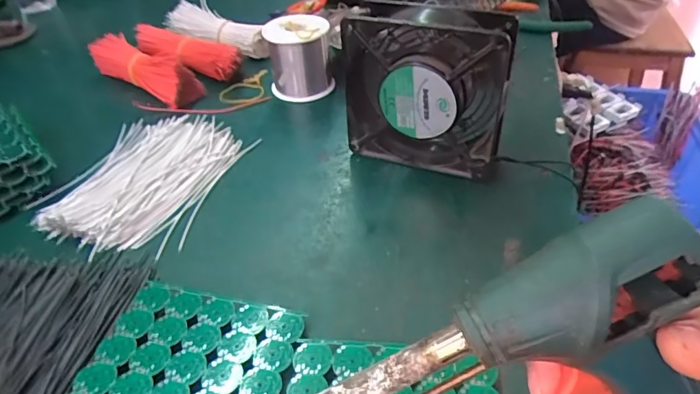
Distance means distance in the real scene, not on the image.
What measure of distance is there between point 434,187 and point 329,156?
9.5cm

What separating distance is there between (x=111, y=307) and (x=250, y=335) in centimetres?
9.2

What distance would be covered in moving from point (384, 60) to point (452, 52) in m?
0.05

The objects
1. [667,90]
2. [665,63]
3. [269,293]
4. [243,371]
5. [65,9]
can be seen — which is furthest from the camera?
[665,63]

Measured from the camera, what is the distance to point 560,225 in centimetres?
34.0

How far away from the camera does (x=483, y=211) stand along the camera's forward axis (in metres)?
0.36

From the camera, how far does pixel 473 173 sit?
14.83 inches

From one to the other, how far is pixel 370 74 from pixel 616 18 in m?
1.12

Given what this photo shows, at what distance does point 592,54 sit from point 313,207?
123.4 centimetres

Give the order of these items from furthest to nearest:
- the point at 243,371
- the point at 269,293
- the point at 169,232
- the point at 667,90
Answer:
the point at 667,90
the point at 169,232
the point at 269,293
the point at 243,371

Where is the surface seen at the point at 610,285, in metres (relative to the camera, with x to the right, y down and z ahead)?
(0.087, 0.030, 0.160)

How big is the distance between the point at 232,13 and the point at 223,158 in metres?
0.88

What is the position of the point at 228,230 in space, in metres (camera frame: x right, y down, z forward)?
(-0.089, 0.024, 0.349)

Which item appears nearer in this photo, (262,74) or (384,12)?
(384,12)

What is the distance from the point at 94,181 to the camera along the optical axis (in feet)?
1.26

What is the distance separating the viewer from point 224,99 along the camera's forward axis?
503 millimetres

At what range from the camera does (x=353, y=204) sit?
0.36 m

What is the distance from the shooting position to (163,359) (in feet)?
0.86

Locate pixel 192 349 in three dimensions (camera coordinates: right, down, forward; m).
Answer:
(-0.088, 0.085, 0.267)

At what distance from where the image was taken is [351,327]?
28.4cm

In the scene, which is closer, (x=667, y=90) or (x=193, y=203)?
(x=193, y=203)

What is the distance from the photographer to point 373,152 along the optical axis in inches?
16.06

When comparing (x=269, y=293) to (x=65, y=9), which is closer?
(x=269, y=293)
